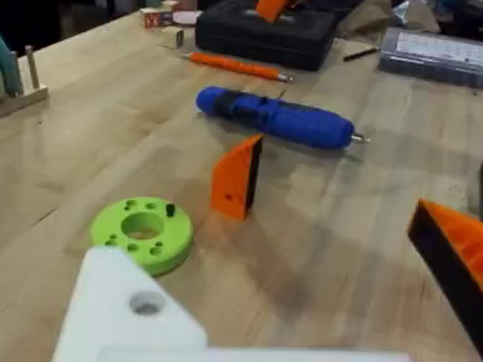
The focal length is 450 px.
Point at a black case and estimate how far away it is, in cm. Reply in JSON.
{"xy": [290, 42], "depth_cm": 76.6}
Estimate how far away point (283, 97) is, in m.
0.690
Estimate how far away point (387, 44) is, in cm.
82.7
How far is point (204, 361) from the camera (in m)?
0.103
